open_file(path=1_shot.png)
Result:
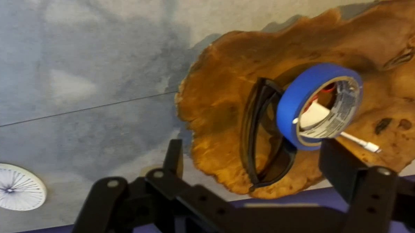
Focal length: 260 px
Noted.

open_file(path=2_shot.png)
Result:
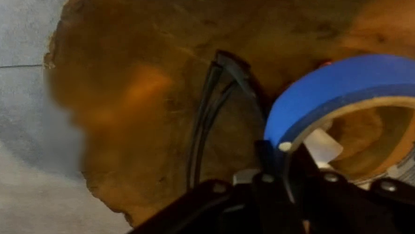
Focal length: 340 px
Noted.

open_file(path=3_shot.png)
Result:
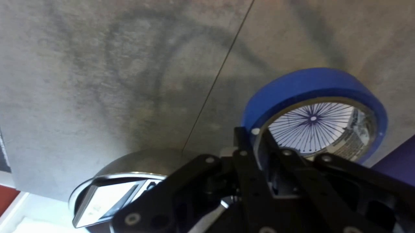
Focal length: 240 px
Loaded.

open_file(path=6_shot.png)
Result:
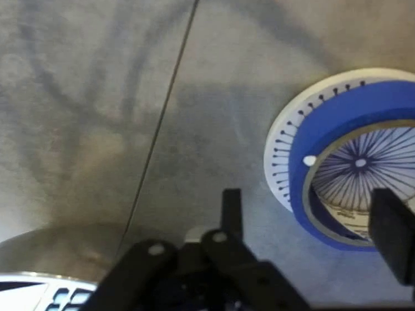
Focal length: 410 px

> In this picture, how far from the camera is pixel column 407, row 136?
20.3 centimetres from the camera.
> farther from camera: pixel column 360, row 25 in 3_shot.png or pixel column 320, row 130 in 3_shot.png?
Pixel column 320, row 130 in 3_shot.png is deeper.
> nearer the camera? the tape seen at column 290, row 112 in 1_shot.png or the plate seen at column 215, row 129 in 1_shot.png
Pretty sure it's the tape.
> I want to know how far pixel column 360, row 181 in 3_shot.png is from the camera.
Roughly 10.4 centimetres from the viewpoint.
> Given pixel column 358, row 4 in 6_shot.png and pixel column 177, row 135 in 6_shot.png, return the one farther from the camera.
That would be pixel column 177, row 135 in 6_shot.png.
